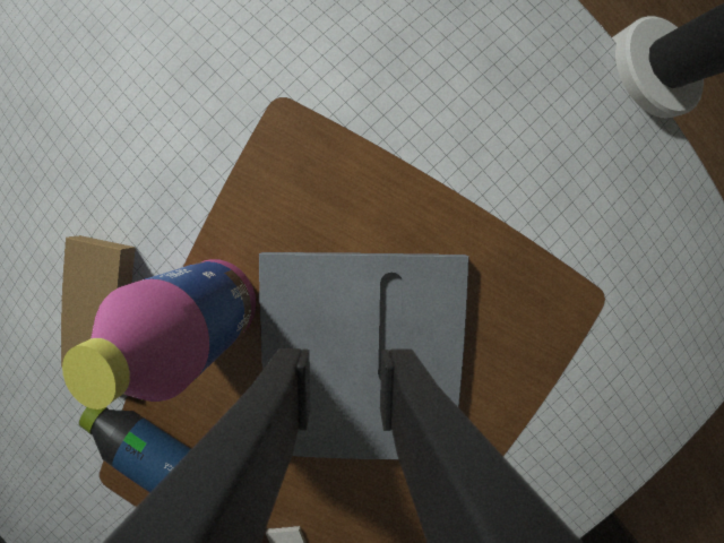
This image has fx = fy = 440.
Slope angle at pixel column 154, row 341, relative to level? 60°
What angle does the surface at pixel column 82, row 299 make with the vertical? 90°
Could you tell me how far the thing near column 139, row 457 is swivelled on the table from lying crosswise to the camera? 31°
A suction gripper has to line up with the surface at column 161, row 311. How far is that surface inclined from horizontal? 60°
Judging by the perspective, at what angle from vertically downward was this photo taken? 8°
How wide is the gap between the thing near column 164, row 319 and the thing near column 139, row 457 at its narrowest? 9.0 centimeters
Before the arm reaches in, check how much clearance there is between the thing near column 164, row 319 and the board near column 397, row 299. 0.6 centimeters
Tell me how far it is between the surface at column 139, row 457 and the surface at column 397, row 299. 24.4 centimeters
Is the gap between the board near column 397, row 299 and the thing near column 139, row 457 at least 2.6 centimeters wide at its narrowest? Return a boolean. true
